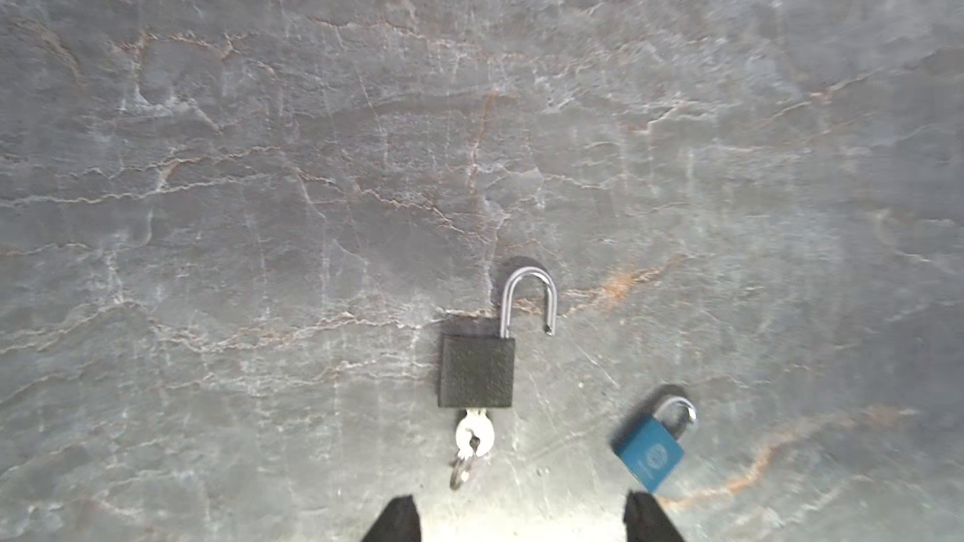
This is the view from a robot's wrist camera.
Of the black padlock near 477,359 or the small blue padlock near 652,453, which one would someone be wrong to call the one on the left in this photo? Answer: the small blue padlock
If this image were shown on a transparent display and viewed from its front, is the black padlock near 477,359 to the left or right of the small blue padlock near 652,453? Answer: left
